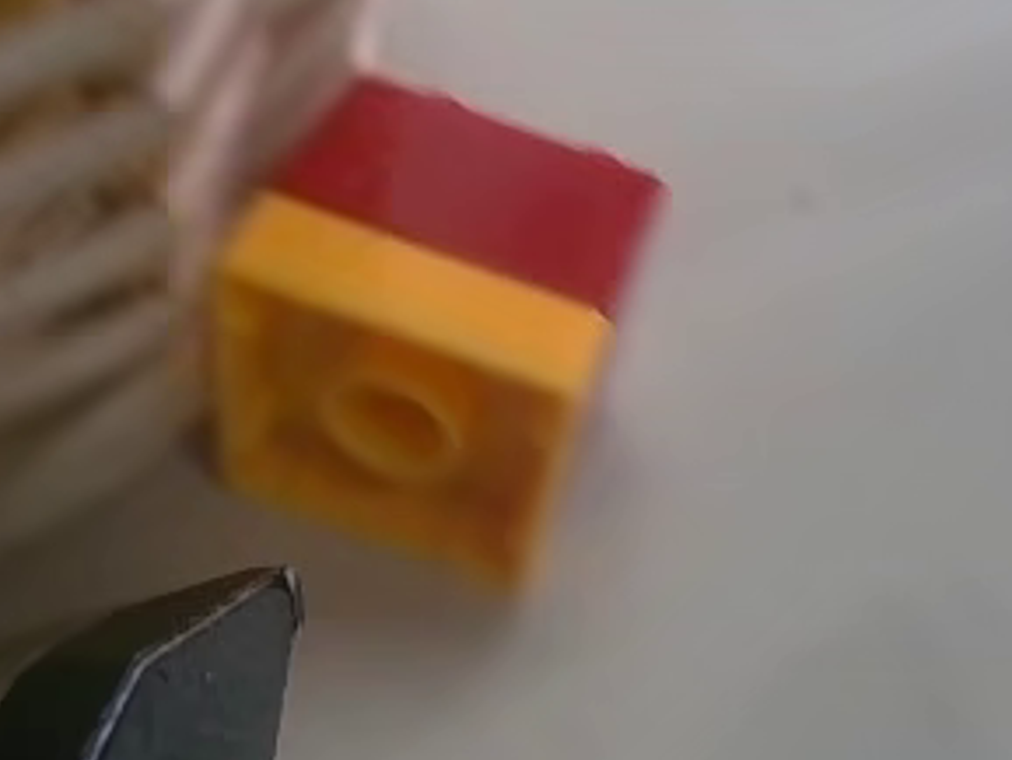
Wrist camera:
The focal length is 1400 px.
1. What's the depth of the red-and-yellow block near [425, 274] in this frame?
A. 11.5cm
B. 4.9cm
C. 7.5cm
A
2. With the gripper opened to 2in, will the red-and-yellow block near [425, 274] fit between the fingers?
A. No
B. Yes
B
